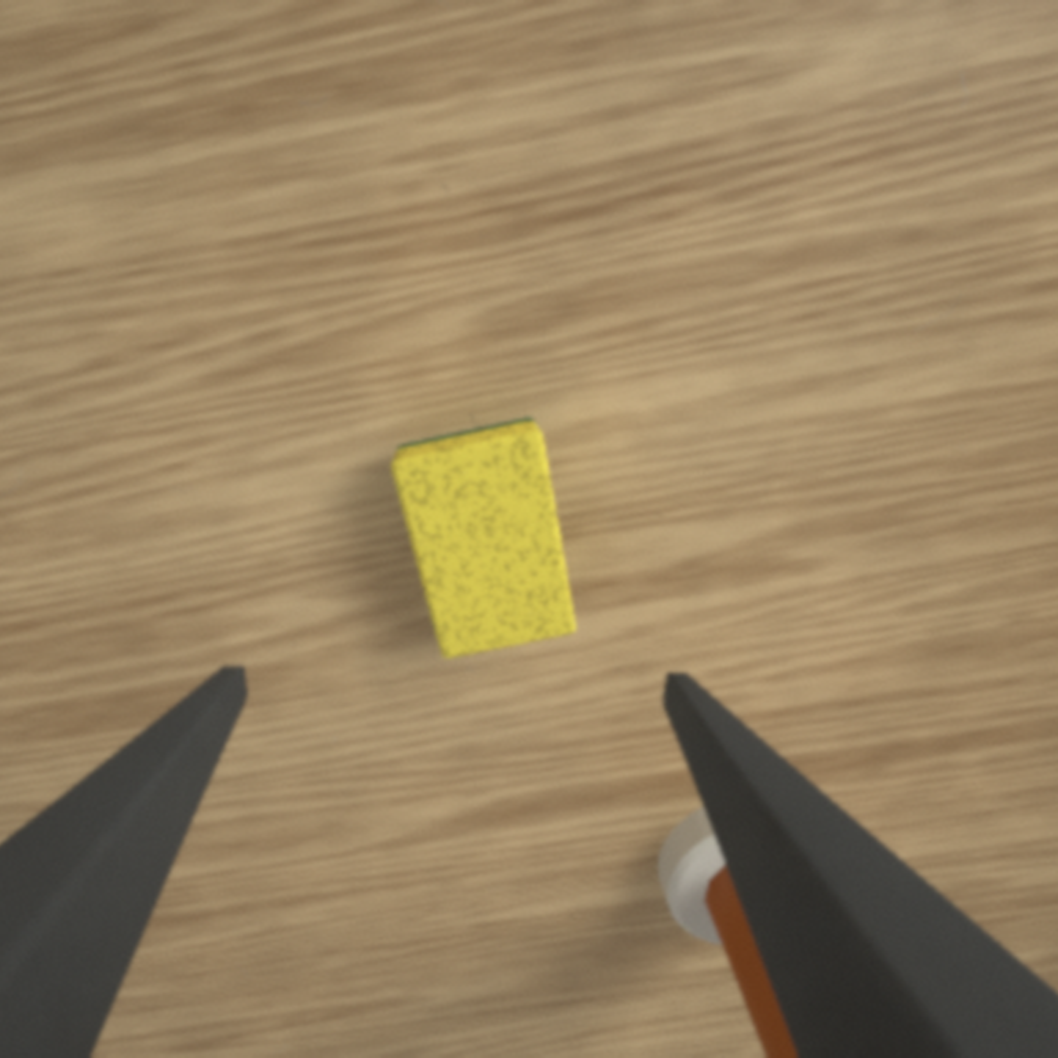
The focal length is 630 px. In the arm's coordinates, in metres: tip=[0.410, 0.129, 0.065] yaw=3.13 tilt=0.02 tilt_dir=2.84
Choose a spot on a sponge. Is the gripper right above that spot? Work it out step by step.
Sponge: pixel (486, 535)
Going straight down, the gripper lands at: (454, 525)
Offset right in the picture ≈ 0.012 m
Offset up in the picture ≈ -0.004 m
Picture right, in the arm's axes = (cos(yaw), sin(yaw)) = (cos(3.13), sin(3.13)) = (-1.000, 0.012)
Picture up, in the arm's axes = (-sin(yaw), cos(yaw)) = (-0.012, -1.000)
Move = offset right × picture right + offset up × picture up = 0.012 × (-1.000, 0.012) + (-0.004) × (-0.012, -1.000) = (-0.012, 0.004) m
New position = tip + move = (0.410, 0.129) + (-0.012, 0.004) = (0.398, 0.133) m
Distance to move = √((-0.012)² + 0.004²) = 0.013 m
Lined up (within 0.02 m)? 0.013 < 0.02, so yes
